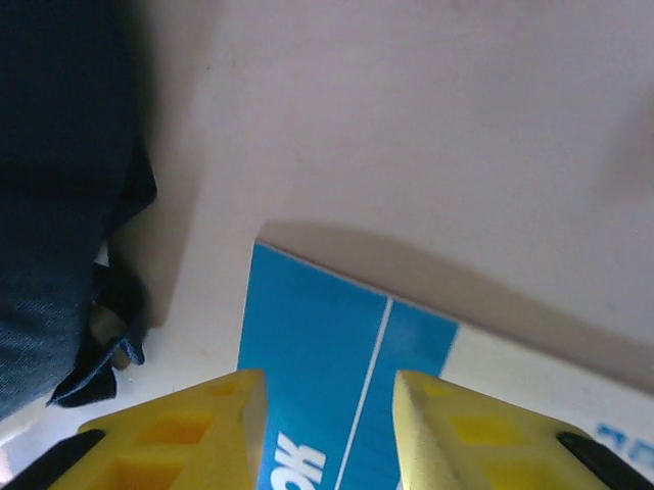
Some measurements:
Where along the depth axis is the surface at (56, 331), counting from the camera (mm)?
Measured from the camera, the surface at (56, 331) is 118 mm away.
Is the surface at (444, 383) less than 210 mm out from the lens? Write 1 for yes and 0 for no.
1
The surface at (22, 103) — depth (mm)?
From where the picture was taken, the surface at (22, 103) is about 92 mm away.
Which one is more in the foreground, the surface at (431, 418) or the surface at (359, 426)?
Comparing the surface at (431, 418) with the surface at (359, 426), the nearer to the camera is the surface at (431, 418).
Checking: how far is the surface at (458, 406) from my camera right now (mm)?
In camera coordinates, the surface at (458, 406) has a depth of 72 mm.
